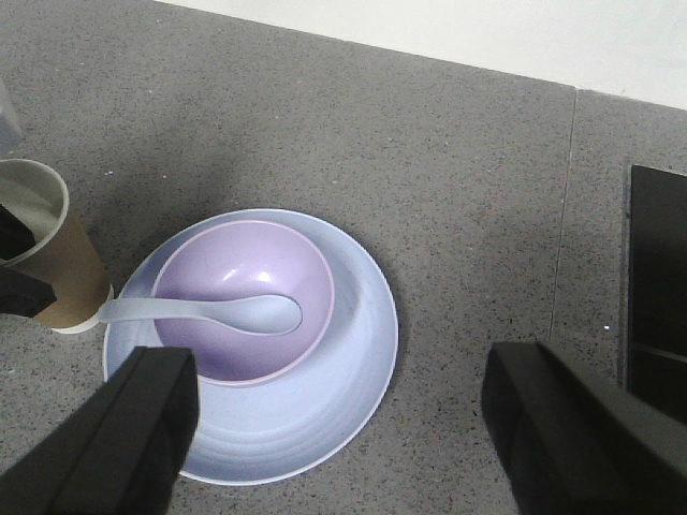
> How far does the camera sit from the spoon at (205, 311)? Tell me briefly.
0.392 m, roughly.
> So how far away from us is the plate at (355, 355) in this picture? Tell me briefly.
It's 0.414 m away.
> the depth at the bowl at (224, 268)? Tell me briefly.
That's 0.435 m.
